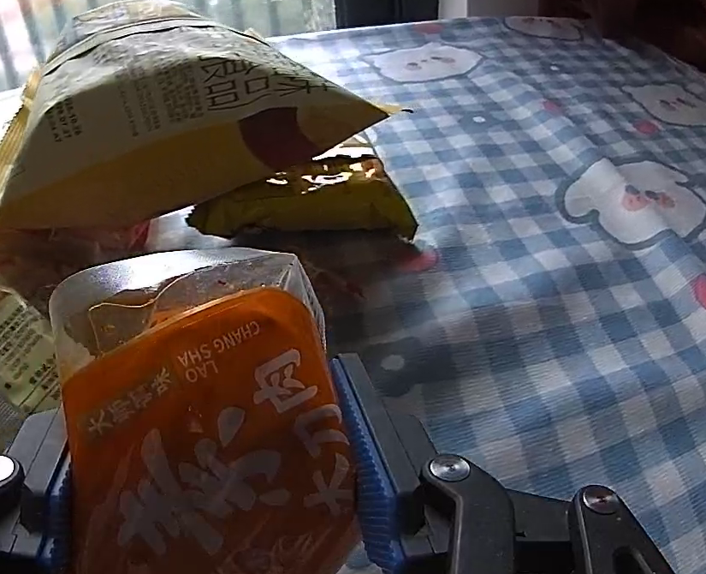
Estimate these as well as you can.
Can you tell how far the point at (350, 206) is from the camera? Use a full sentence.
The depth of the point at (350, 206) is 233 mm.
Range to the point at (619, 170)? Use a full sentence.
The camera's distance to the point at (619, 170) comes out to 293 mm.
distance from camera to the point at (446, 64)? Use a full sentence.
In camera coordinates, the point at (446, 64) has a depth of 406 mm.
